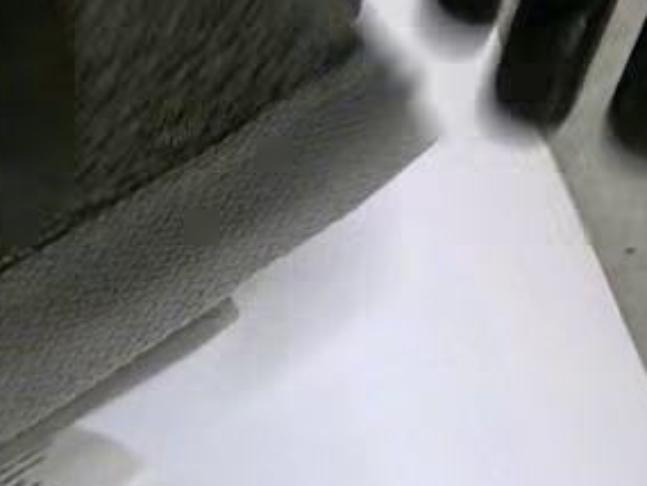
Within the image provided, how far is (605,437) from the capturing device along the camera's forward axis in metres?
0.401

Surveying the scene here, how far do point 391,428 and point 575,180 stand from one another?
26.9cm

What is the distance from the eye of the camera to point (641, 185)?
47.0 cm

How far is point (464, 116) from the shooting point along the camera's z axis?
40.2 centimetres

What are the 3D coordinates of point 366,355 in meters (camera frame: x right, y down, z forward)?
(0.013, 0.033, 0.264)

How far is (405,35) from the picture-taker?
0.385 metres

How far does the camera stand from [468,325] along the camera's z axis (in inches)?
12.81

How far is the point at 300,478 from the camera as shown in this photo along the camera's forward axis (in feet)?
0.728

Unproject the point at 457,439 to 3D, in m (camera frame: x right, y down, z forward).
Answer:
(0.043, 0.063, 0.292)

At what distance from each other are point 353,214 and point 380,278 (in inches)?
0.87

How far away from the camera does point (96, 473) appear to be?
17.6cm

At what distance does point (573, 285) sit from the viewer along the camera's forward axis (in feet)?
1.442

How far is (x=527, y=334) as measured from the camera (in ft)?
1.213

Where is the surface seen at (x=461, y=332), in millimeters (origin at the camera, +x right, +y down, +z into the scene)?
(50, 32, 321)
